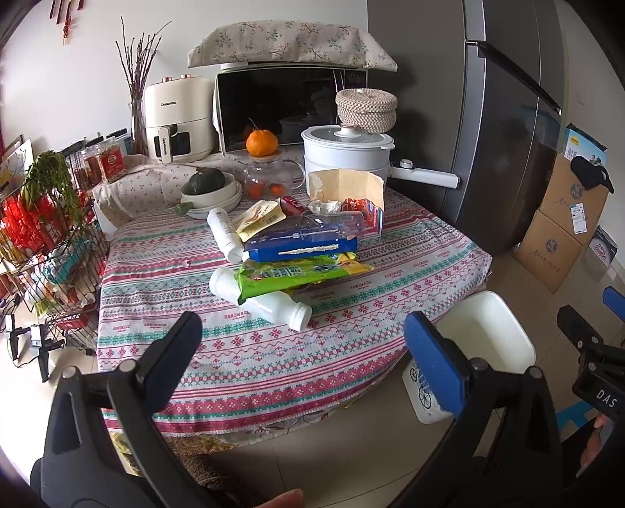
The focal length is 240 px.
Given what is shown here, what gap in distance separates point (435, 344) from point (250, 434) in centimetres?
29.1

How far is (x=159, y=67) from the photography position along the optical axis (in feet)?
1.968

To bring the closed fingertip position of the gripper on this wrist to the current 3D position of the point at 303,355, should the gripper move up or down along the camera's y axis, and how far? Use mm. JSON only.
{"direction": "down", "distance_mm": 112}

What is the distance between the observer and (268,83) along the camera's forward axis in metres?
0.543

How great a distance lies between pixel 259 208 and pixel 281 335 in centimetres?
28.2

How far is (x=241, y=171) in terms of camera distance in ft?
2.077

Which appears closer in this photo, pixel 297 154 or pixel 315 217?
pixel 315 217

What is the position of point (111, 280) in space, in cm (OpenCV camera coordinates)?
(-40.3, 7.4, 38.7)

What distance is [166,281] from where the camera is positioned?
0.403 metres

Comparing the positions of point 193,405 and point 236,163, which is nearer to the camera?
point 193,405

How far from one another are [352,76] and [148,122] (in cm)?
65.7

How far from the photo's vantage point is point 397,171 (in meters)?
0.567

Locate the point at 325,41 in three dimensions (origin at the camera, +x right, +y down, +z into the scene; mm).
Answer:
(66, -566, 484)

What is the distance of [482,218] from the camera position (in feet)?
2.100

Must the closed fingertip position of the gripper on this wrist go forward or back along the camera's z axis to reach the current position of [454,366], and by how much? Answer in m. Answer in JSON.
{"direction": "back", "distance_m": 0.066}

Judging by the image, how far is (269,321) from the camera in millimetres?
328

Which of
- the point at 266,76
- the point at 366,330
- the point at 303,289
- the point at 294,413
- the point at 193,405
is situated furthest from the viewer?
the point at 266,76

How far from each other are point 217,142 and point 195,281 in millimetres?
557

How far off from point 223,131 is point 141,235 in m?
0.358

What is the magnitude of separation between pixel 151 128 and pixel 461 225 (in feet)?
3.372

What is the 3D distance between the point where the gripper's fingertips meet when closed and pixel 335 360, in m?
0.206

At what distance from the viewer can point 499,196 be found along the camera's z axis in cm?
60.7

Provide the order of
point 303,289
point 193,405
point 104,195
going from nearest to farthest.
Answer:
1. point 193,405
2. point 303,289
3. point 104,195

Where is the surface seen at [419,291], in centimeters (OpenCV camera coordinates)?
(20.7, 8.0, 38.2)

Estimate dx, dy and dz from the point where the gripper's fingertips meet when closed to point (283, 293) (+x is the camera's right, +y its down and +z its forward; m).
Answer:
(-0.026, 0.033, 0.206)

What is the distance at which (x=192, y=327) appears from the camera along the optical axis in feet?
0.315
